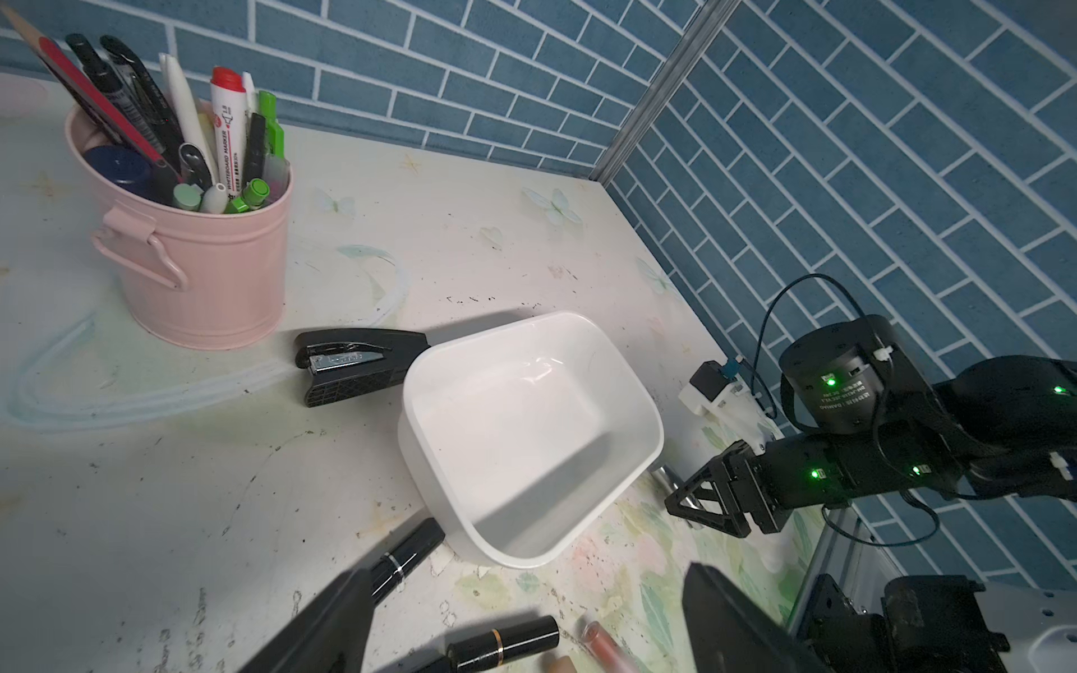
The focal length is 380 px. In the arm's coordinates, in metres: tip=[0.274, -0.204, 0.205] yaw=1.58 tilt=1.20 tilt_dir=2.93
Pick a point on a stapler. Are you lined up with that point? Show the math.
Stapler: at (357, 360)
Spot straight below the gripper: (362, 638)
Gap right in the picture: about -0.052 m
Gap up in the picture: about 0.164 m
Picture right, in the arm's axes = (cos(yaw), sin(yaw)) = (cos(1.58), sin(1.58)) = (-0.009, 1.000)
Picture up, in the arm's axes = (-sin(yaw), cos(yaw)) = (-1.000, -0.009)
Move = gap right * picture right + gap up * picture up = -0.052 * (-0.009, 1.000) + 0.164 * (-1.000, -0.009) = (-0.164, -0.053) m
Goal = tip + move = (0.274, -0.204) + (-0.164, -0.053) = (0.110, -0.257) m
Length of the move = sqrt((-0.164)^2 + (-0.053)^2) = 0.172 m
Lined up (within 0.02 m)? 0.172 >= 0.02, so no
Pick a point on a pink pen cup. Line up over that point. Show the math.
Pink pen cup: at (199, 264)
Spot straight below the gripper: (362, 638)
Gap right in the picture: about -0.145 m
Gap up in the picture: about 0.151 m
Picture right, in the arm's axes = (cos(yaw), sin(yaw)) = (cos(1.58), sin(1.58)) = (-0.009, 1.000)
Picture up, in the arm's axes = (-sin(yaw), cos(yaw)) = (-1.000, -0.009)
Move = gap right * picture right + gap up * picture up = -0.145 * (-0.009, 1.000) + 0.151 * (-1.000, -0.009) = (-0.150, -0.146) m
Goal = tip + move = (0.274, -0.204) + (-0.150, -0.146) = (0.124, -0.350) m
Length of the move = sqrt((-0.150)^2 + (-0.146)^2) = 0.209 m
Lined up already (within 0.02 m)? 0.209 >= 0.02, so no
